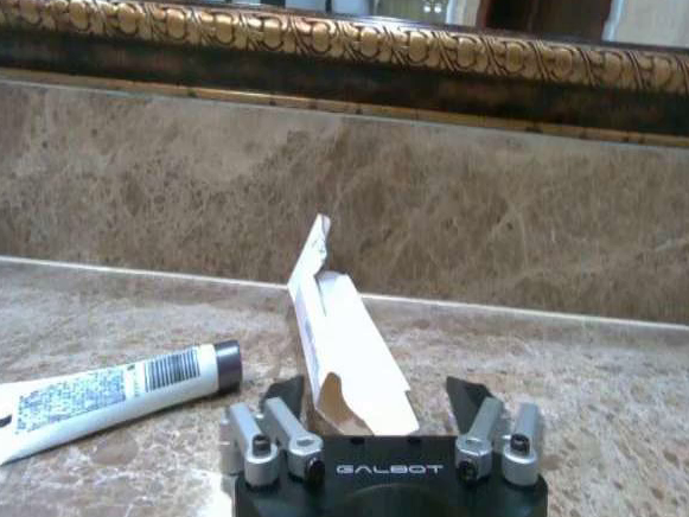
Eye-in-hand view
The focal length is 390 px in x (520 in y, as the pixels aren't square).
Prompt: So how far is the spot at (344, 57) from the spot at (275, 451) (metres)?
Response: Just about 0.259 metres.

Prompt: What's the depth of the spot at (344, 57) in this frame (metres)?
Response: It's roughly 0.319 metres from the lens.

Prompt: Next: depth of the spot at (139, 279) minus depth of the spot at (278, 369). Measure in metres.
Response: by 0.103 metres

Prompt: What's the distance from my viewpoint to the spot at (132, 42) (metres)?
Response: Roughly 0.327 metres.

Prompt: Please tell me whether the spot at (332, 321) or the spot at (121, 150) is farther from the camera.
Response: The spot at (121, 150) is further.

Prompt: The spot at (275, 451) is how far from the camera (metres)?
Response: Roughly 0.125 metres.

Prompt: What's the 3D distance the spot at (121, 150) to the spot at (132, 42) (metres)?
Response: ~0.071 metres

